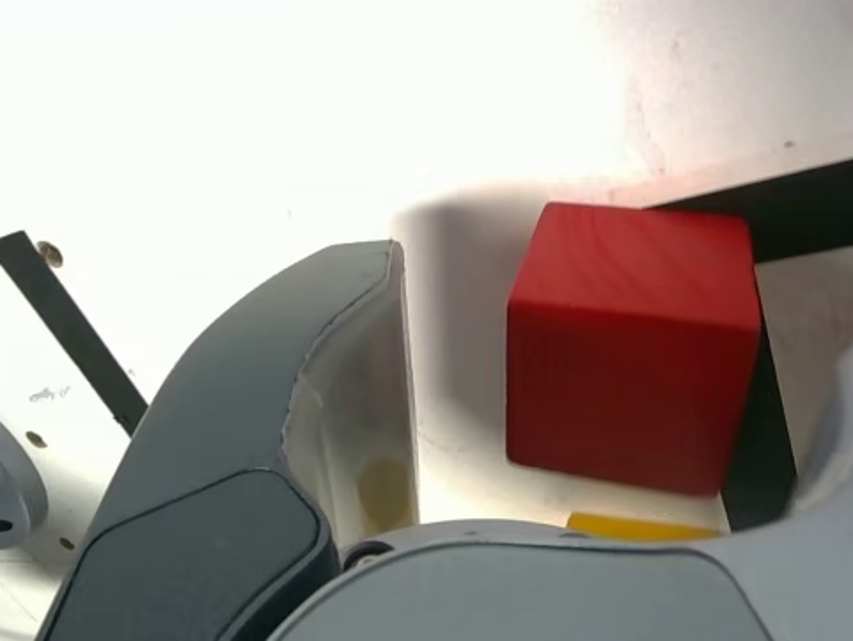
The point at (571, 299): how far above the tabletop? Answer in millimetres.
41 millimeters
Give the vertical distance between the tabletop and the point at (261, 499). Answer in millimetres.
98 millimeters
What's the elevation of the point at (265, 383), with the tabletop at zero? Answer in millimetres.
81 millimeters
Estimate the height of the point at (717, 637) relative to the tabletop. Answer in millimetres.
104 millimeters
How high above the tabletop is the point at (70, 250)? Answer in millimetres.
0 millimeters
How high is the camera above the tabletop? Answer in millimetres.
140 millimeters
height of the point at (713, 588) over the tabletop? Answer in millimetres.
100 millimeters
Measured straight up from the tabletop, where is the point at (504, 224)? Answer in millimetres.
0 millimeters
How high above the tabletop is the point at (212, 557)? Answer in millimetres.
106 millimeters
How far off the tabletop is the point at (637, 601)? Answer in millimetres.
102 millimeters
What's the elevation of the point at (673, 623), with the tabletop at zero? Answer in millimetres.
104 millimeters
